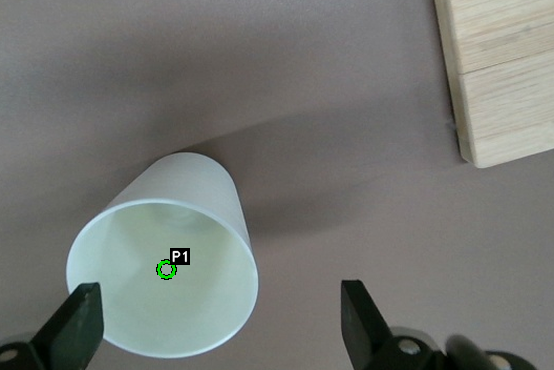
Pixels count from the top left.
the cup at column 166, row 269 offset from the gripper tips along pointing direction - 49 mm.
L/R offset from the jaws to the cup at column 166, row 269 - 32 mm left.
